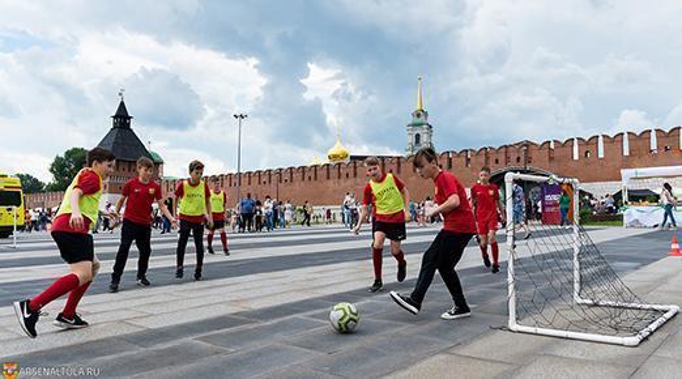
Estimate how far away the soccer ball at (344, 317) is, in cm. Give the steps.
Edges: (328, 317), (359, 317)
True size ≈ 27.7 cm
Apparent size = 359 - 328 = 31 px
Focal length ≈ 500 px
Distance = focal length * true size / apparent size = 500 * 27.7 / 31 = 446.8 cm
